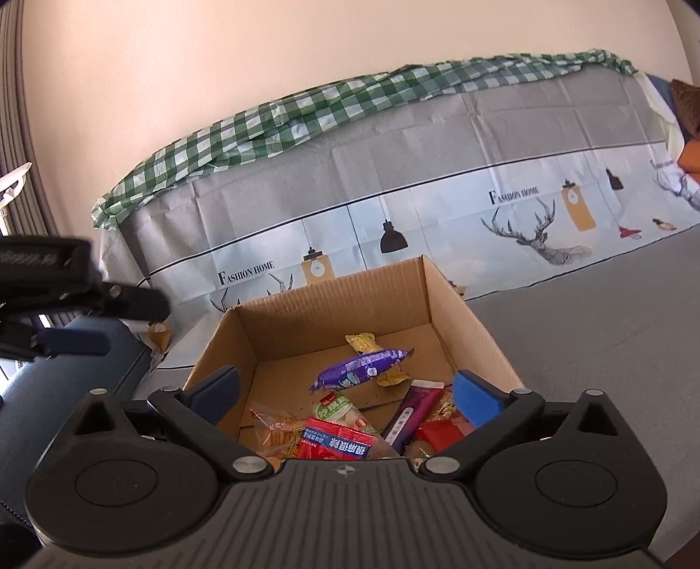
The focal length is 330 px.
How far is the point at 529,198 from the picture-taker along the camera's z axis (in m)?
0.619

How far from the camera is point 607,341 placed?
12.69 inches

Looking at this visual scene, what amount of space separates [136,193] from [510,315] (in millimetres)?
804

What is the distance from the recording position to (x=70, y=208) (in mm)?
790

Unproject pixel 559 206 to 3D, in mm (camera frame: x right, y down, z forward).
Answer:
(480, -198, 605)

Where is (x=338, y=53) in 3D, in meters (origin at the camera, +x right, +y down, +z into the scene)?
(-0.019, -0.599, 0.653)

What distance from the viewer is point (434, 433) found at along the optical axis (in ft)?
0.856

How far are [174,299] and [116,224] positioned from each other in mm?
241

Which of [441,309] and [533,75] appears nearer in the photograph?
[441,309]

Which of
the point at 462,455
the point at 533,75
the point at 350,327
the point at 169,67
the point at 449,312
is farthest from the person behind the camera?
the point at 169,67

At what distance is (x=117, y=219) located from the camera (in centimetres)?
62.3

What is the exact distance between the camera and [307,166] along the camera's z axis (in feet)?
2.112

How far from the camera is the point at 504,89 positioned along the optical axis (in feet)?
1.944

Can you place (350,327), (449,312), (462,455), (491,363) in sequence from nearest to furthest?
1. (462,455)
2. (491,363)
3. (449,312)
4. (350,327)

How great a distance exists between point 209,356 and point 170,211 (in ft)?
1.562

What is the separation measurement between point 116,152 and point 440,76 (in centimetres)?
91.9

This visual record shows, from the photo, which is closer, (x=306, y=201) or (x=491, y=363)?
(x=491, y=363)

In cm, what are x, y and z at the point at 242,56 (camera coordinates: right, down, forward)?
(-27.4, -62.4, 66.0)

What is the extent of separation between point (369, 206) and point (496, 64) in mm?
495

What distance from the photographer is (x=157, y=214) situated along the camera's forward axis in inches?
25.81

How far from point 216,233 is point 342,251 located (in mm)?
281

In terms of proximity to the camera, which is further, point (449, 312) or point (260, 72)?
point (260, 72)

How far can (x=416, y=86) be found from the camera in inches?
23.42
